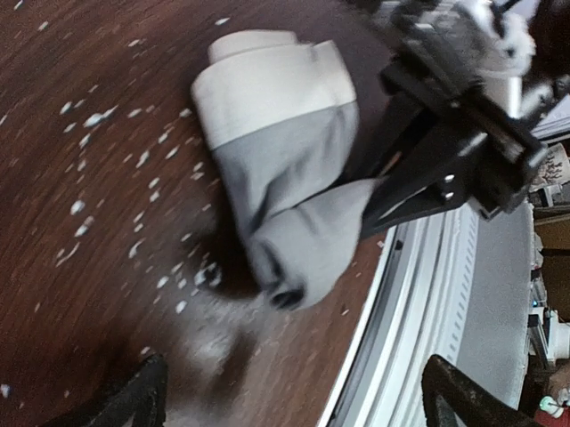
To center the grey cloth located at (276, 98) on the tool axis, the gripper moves 1 cm left and 8 cm up.
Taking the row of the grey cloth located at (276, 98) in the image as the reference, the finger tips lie below it.
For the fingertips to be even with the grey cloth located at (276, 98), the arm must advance 8 cm.
